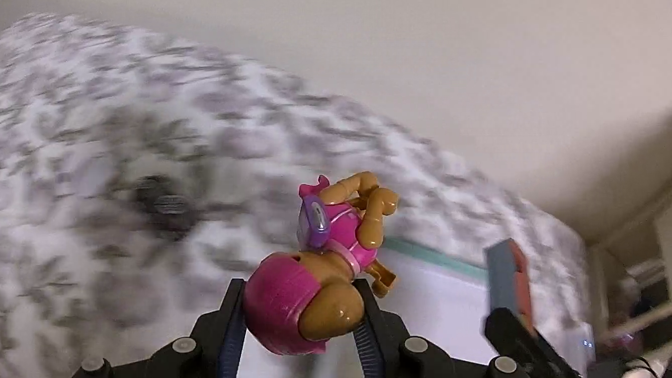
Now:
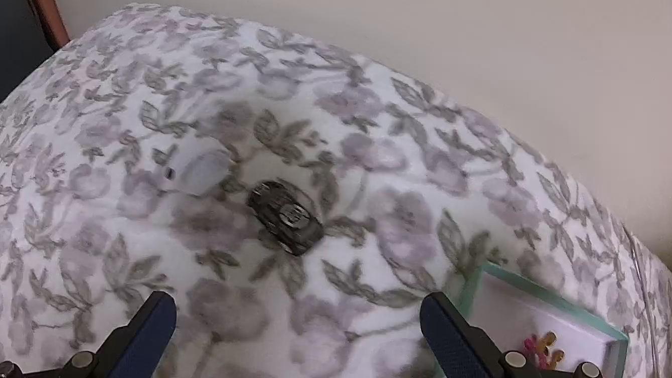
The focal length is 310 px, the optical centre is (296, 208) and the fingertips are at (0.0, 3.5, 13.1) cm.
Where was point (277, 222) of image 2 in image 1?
[157, 212]
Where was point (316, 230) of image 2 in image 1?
[191, 216]
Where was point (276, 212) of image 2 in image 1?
[152, 204]
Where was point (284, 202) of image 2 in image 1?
[159, 194]
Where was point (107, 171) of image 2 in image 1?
[10, 182]
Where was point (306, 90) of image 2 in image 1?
[185, 91]
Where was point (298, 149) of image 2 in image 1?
[176, 145]
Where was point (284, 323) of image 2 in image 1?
[175, 303]
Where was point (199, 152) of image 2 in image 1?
[89, 156]
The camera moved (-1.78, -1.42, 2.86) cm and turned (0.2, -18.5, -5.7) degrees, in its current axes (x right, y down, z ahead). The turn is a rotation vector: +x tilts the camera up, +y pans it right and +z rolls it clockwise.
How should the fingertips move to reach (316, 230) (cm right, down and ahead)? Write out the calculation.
Same point in image 1: (191, 216)
Lens distortion: too large to triangulate
Depth by eye ≈ 23.4 cm
Right of the camera = (x - centre x) * depth / focal length = (316 - 296) * 23.4 / 310 = 1.5 cm
Down from the camera = (y - centre y) * depth / focal length = (230 - 208) * 23.4 / 310 = 1.7 cm
From the fingertips = (right, down, depth) - fingertips = (1.5, 1.7, 23.4) - (0.0, 3.5, 13.1) = (1.5, -1.8, 10.3) cm
Would closing now pinch that exact spot? no
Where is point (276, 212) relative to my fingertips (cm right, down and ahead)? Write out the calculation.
Same point in image 1: (152, 204)
Lens distortion: too large to triangulate
Depth by eye ≈ 23.4 cm
Right of the camera = (x - centre x) * depth / focal length = (276 - 296) * 23.4 / 310 = -1.5 cm
Down from the camera = (y - centre y) * depth / focal length = (212 - 208) * 23.4 / 310 = 0.3 cm
From the fingertips = (right, down, depth) - fingertips = (-1.5, 0.3, 23.4) - (0.0, 3.5, 13.1) = (-1.5, -3.2, 10.3) cm
Would closing now pinch that exact spot? no
